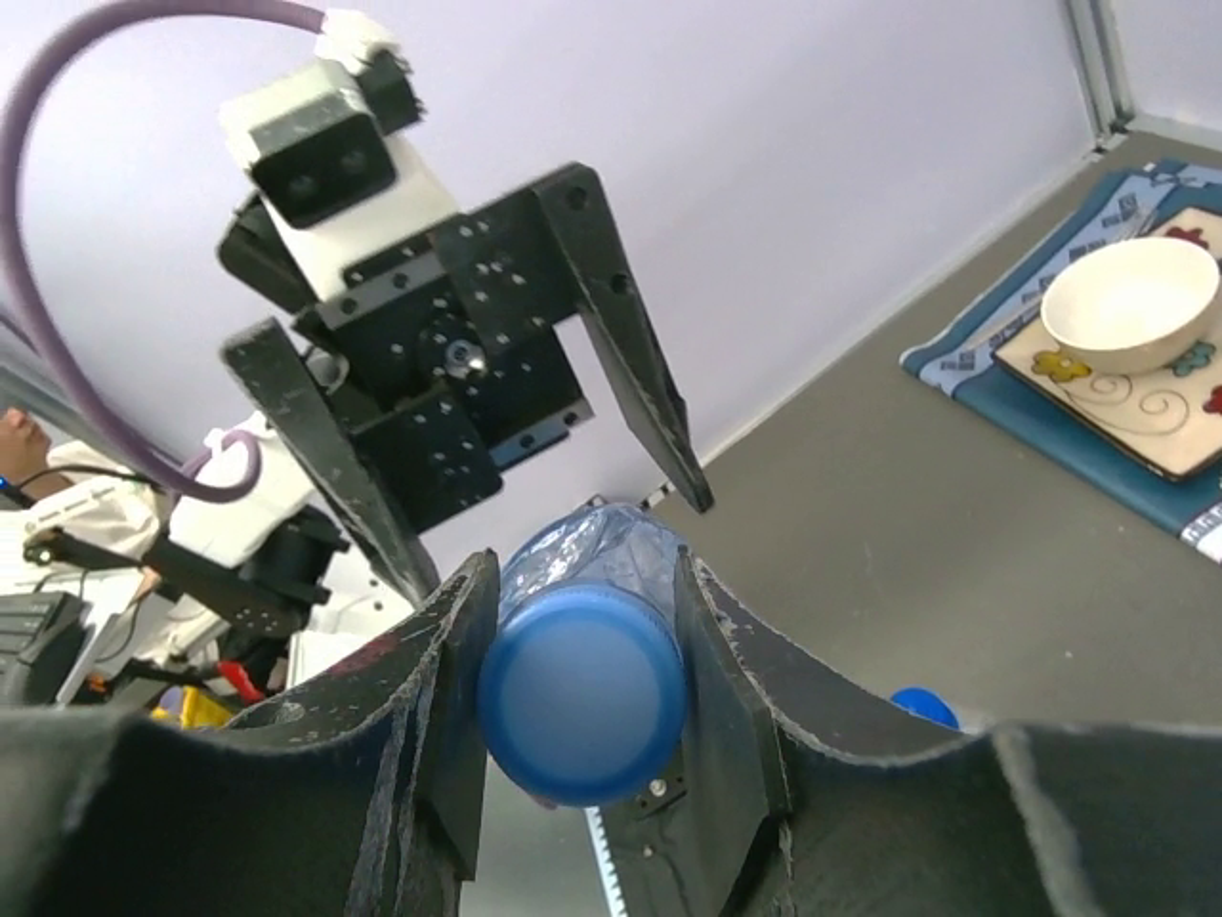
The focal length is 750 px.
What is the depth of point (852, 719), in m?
0.07
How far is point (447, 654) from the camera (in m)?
0.10
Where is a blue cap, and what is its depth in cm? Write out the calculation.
Pixel: (583, 688)
Opposite edges: (571, 805), (593, 585)
Apparent size = √((593 - 571)² + (805 - 585)²) = 221 px
Actual size ≈ 3.3 cm
Distance from the camera = focal length × actual size / apparent size = 750 × 3.3 / 221 = 11.2 cm
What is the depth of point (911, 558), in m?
0.65
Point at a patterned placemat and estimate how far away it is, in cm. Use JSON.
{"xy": [957, 363], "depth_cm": 72.5}
